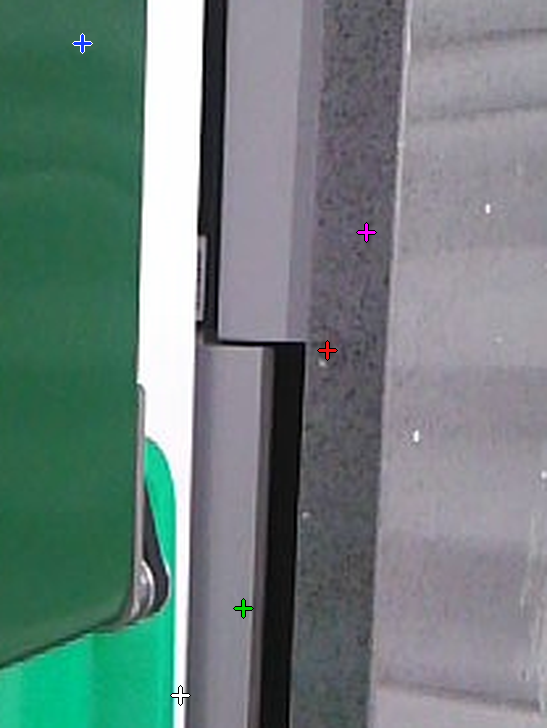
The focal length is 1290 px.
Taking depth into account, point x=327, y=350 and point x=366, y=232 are 5 cm apart.
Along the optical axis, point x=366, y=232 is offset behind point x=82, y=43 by 20 cm.
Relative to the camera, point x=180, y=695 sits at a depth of 60 cm.
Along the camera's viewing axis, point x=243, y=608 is 60 cm out.
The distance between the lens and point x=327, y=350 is 57 cm.
